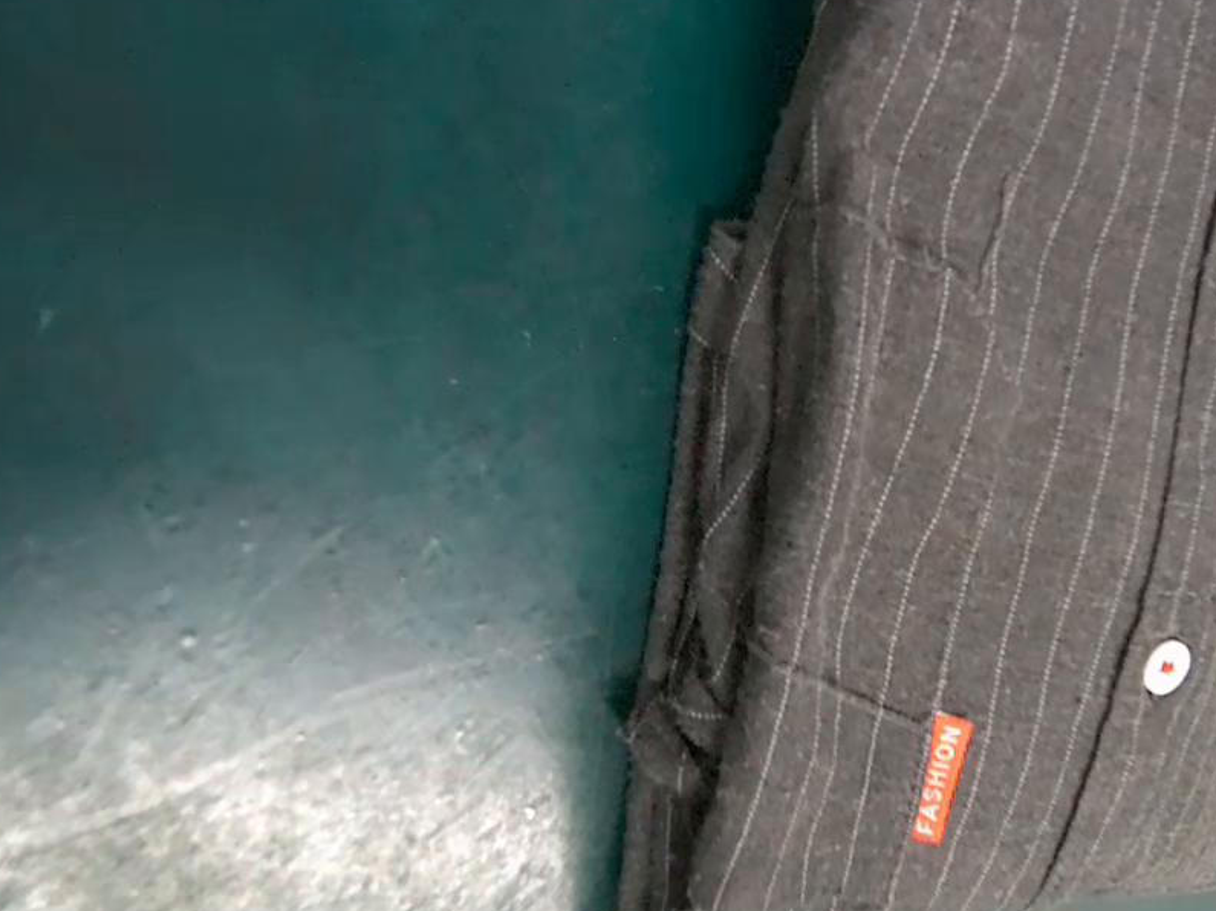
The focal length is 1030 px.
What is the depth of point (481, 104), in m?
0.151
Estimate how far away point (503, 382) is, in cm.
16.4
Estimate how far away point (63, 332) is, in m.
0.129
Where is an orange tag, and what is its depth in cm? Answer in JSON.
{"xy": [941, 781], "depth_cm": 19.7}
